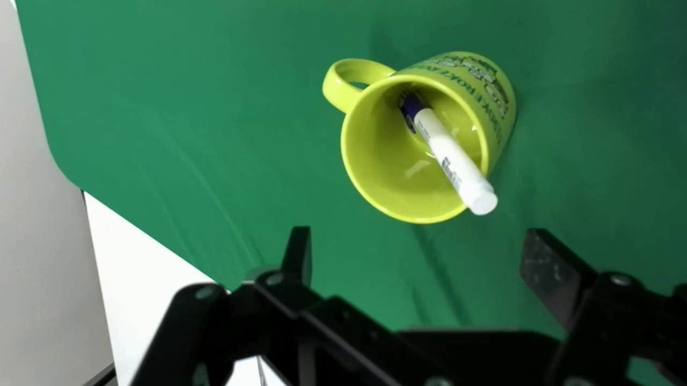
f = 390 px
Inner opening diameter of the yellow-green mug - 0.081 m
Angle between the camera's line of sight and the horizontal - 50 deg
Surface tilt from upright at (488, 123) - 2 deg
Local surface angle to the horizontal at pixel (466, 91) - 88 deg
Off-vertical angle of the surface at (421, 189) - 8 deg
